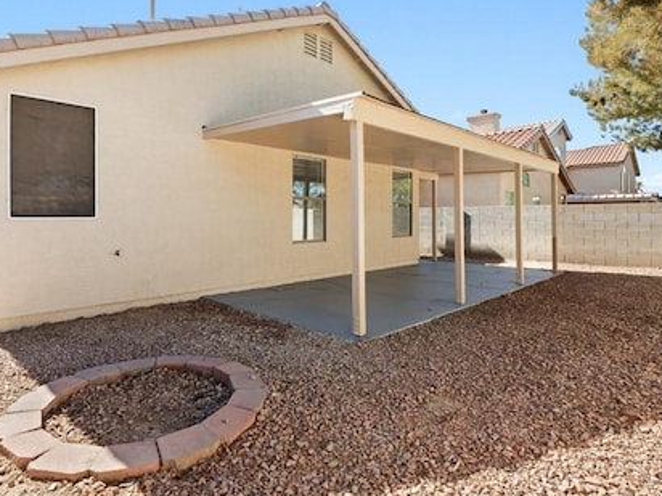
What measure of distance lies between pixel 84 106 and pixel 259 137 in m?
2.82

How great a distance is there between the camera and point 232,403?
3527mm

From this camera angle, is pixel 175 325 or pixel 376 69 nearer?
pixel 175 325

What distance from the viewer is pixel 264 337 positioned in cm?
559

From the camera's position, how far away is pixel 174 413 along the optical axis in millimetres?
3559

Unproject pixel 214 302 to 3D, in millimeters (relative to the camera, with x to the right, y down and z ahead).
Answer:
(-1993, 912, 7458)

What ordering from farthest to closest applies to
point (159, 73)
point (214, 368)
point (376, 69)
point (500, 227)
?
1. point (500, 227)
2. point (376, 69)
3. point (159, 73)
4. point (214, 368)

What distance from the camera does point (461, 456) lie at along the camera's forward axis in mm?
3094

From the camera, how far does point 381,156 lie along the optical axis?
10.4 metres

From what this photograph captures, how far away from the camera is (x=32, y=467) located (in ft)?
8.54

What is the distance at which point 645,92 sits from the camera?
957 centimetres

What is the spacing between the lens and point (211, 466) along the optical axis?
9.20 feet

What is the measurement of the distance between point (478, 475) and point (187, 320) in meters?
4.53

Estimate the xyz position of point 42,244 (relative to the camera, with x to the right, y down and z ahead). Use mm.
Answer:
(-3944, -50, 5802)

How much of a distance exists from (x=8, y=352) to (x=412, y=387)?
14.4 feet

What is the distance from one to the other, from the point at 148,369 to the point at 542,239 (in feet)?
43.6

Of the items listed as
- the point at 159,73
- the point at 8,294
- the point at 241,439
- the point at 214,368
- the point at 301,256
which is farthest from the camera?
the point at 301,256

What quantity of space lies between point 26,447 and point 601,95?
13.6m

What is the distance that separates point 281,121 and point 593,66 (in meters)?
6.29

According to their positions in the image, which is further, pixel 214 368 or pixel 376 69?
pixel 376 69

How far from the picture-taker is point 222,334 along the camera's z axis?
18.5 feet

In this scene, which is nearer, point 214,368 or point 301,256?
point 214,368

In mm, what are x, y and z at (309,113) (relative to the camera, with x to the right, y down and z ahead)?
(-311, -1830, 5961)
